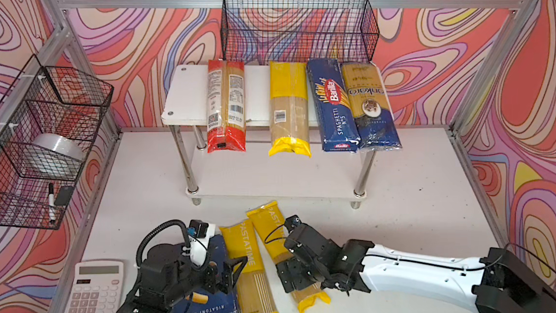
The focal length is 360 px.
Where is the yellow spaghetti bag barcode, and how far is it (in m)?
(289, 81), 0.810 m
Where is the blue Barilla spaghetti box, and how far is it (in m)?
(340, 132), 0.692 m
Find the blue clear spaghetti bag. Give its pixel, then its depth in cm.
(377, 129), 73.0 cm
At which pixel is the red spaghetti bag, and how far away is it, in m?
(227, 88), 0.788 m
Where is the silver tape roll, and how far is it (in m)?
(52, 146), 0.750 m
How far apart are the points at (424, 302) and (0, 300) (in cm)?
93.4
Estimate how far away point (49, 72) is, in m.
0.837
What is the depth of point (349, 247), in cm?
63.5
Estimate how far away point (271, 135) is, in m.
0.721
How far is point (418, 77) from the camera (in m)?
1.141
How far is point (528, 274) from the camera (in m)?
0.475
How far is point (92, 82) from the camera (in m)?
0.864
